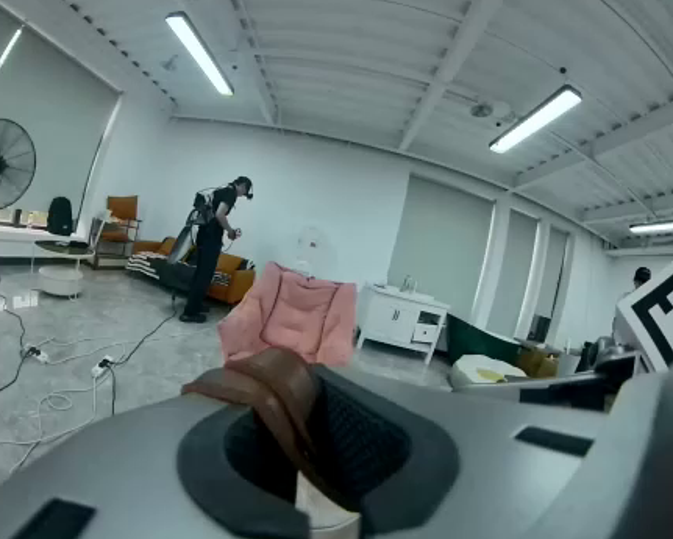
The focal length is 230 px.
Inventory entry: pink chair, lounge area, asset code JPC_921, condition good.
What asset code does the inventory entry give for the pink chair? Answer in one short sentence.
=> The asset code for the pink chair is JPC_921.
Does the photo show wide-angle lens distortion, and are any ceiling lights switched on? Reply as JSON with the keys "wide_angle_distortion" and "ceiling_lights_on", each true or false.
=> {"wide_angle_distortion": true, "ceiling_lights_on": true}
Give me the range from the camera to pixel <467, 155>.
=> 9.8 feet.
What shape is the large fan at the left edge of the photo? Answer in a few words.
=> Round, like a disc
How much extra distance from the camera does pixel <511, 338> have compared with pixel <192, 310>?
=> 4.6 feet.
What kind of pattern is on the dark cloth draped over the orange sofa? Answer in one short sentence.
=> The cloth has black and white stripes at one end.
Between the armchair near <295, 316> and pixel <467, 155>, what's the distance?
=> 10.7 feet.
